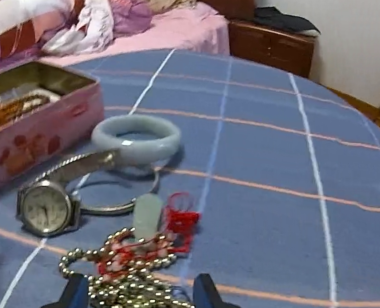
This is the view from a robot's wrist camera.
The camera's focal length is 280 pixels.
Of the surface at (301, 297) and the wristwatch located at (50, 209), the one farther from the camera is the wristwatch located at (50, 209).
From the lens, the pale pendant located at (148, 216) is about 16.4 centimeters away.
The surface at (205, 134) has a depth from the camera of 25.4 centimeters.
